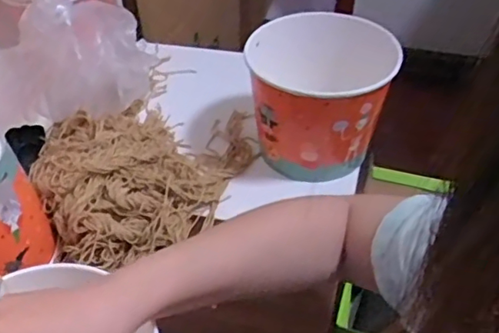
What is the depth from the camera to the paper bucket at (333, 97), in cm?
64.2
